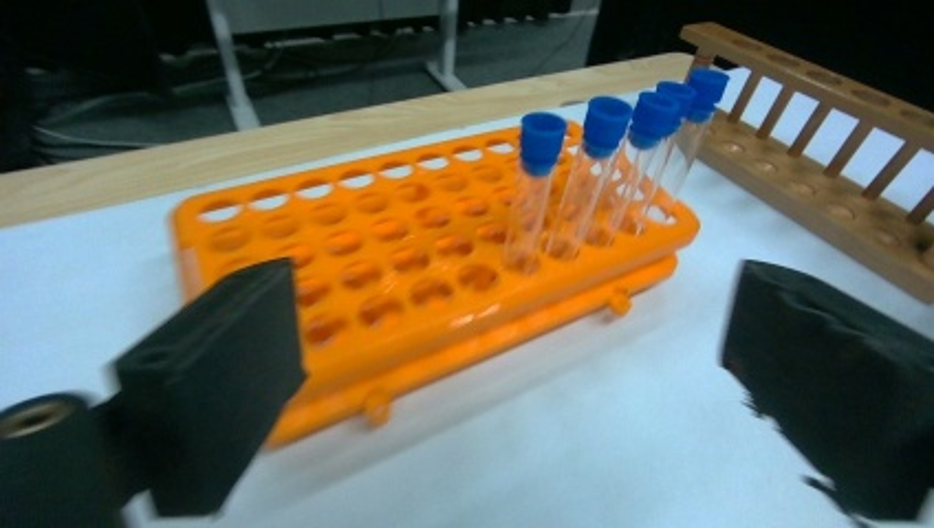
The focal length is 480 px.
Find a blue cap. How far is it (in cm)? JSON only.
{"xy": [542, 126], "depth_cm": 17.3}
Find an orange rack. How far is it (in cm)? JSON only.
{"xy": [384, 223], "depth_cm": 23.1}
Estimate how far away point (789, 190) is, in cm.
34.4
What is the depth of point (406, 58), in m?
1.990
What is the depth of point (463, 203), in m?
0.249
